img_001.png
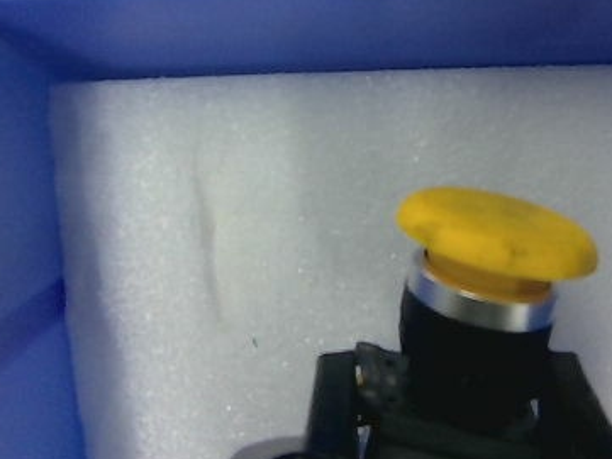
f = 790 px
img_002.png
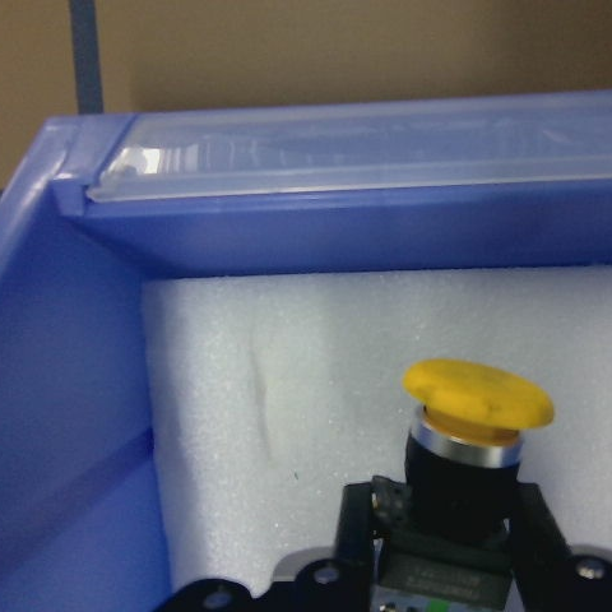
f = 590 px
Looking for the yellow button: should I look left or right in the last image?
Right.

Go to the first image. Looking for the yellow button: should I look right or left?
Right.

